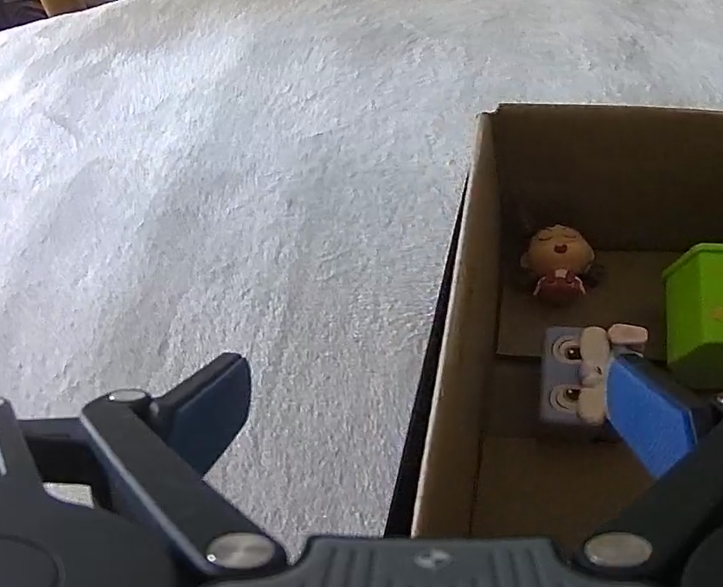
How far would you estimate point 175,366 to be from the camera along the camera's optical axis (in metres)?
0.351

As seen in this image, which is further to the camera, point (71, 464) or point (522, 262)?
point (522, 262)

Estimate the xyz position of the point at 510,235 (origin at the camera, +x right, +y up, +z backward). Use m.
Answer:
(0.076, 0.029, -0.323)

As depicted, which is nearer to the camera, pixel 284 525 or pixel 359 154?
pixel 284 525

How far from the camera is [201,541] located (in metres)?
0.066

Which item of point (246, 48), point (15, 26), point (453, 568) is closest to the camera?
point (453, 568)

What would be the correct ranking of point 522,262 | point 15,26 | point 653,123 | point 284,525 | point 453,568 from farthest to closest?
1. point 15,26
2. point 522,262
3. point 284,525
4. point 653,123
5. point 453,568

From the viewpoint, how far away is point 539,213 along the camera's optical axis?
1.015 ft

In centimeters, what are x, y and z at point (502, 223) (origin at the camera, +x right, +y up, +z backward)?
(7.1, 3.5, -31.9)

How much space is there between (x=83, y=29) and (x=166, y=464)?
0.780m

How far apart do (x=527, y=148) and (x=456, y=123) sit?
0.164 metres

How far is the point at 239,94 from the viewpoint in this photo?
52.1cm

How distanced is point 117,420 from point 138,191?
0.399 m

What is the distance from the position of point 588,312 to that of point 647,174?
74 mm

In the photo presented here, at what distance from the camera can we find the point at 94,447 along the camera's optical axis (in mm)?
88

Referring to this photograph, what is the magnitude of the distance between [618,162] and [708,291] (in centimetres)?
7.5

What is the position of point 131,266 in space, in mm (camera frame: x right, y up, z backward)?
(-153, 14, -407)

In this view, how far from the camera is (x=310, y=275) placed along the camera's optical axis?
0.371 meters

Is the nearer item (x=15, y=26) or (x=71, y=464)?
(x=71, y=464)

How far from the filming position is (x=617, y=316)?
0.978 feet

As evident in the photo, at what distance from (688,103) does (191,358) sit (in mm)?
372

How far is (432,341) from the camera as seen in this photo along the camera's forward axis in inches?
12.46

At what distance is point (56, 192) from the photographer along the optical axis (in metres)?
0.489
